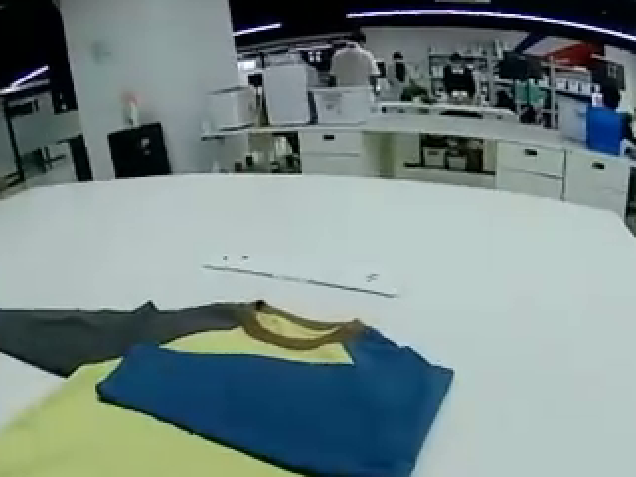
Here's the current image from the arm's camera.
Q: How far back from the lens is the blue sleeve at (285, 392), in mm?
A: 342
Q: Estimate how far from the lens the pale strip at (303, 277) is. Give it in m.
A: 0.563
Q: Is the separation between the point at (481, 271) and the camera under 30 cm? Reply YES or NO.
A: NO
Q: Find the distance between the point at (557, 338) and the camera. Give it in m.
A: 0.396
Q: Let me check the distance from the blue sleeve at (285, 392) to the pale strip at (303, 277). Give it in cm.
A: 23.5
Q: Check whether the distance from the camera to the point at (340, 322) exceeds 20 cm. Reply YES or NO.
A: YES
